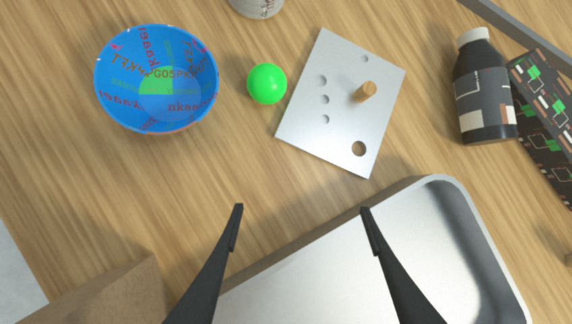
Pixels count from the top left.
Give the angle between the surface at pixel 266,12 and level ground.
~90 degrees
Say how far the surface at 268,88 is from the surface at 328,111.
~7.4 cm
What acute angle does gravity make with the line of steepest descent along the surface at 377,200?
~1 degree
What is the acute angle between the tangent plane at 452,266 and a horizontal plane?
~0 degrees
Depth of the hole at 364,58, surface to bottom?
~0.3 cm
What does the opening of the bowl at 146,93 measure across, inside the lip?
~9.6 cm
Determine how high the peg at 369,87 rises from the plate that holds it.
~2.2 cm
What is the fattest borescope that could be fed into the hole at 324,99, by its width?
~1.1 cm
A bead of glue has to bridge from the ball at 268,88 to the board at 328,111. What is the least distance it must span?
~1.0 cm
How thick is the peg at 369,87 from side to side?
~1.6 cm
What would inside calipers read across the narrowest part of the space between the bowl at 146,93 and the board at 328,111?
~6.8 cm
